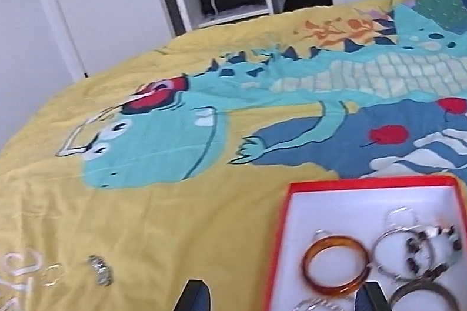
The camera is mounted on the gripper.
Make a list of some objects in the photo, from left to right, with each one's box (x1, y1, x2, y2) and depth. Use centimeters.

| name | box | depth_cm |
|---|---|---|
| amber brown bangle | [301, 235, 371, 297] | 40.1 |
| silver bracelet | [370, 228, 435, 283] | 38.1 |

